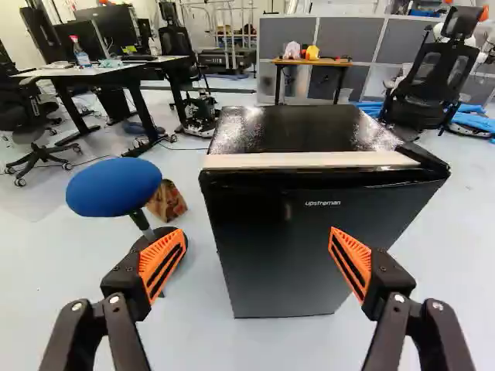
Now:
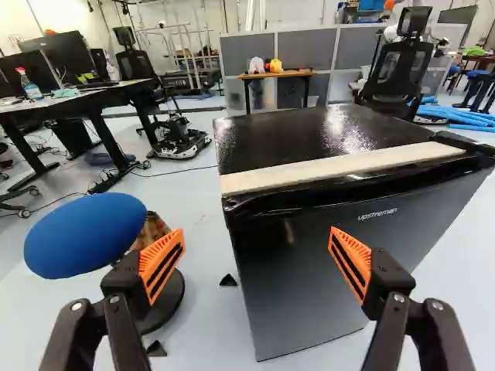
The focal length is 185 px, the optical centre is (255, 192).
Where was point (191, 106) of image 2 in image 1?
[223, 86]
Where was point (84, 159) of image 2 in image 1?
[121, 126]
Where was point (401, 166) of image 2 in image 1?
[352, 167]
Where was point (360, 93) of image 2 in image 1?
[392, 93]
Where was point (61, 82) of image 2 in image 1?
[107, 52]
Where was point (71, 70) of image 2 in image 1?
[117, 43]
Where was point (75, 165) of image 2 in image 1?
[113, 130]
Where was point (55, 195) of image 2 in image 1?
[93, 155]
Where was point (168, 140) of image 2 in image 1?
[196, 118]
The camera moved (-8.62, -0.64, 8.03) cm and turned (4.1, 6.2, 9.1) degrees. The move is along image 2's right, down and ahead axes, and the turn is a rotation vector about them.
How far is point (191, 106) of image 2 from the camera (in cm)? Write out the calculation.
Same point in image 1: (223, 86)
Lens distortion: small
With the camera's turn undone = (223, 86) rotated by (-4.1, -6.2, -9.1) degrees = (188, 108)
Parallax in x = 188 - 191 = -3 px, too small to triangulate
Estimated depth: about 441.8 cm
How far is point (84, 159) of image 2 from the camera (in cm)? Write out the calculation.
Same point in image 1: (121, 126)
Lens distortion: small
With the camera's turn undone = (121, 126) rotated by (-4.1, -6.2, -9.1) degrees = (82, 160)
Parallax in x = 82 - 84 = -2 px, too small to triangulate
Estimated depth: about 237.1 cm
